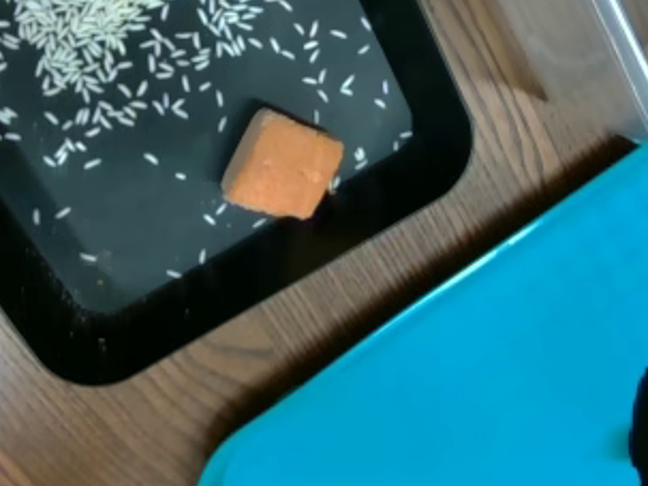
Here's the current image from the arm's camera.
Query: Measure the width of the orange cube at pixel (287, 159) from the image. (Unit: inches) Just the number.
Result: 1.6
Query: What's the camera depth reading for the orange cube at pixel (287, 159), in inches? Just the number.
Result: 10.8
